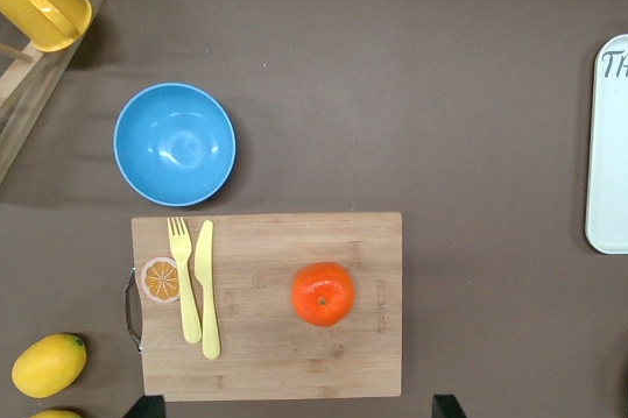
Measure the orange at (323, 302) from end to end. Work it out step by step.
Actual size ~ 7.2 cm
Endpoints: (323, 262), (323, 326)
Apparent size = 326 - 262 = 64 px
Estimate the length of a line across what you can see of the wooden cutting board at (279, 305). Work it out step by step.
Actual size ~ 32.2 cm
Endpoints: (142, 308), (401, 304)
Apparent size = sqrt((401 - 142)**2 + (308 - 304)**2) = 259 px
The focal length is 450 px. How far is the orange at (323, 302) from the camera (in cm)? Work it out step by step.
Distance = focal length * actual size / apparent size = 450 * 7.2 / 64 = 50.6 cm
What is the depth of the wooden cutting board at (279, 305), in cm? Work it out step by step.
Distance = focal length * actual size / apparent size = 450 * 32.2 / 259 = 55.9 cm
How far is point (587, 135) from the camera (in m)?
0.555
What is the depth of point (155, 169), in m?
0.532
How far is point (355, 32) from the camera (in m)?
0.536
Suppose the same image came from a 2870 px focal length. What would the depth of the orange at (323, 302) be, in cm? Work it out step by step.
Distance = focal length * actual size / apparent size = 2870 * 7.2 / 64 = 322.9 cm
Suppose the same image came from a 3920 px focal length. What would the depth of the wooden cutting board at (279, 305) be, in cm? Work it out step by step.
Distance = focal length * actual size / apparent size = 3920 * 32.2 / 259 = 487.4 cm
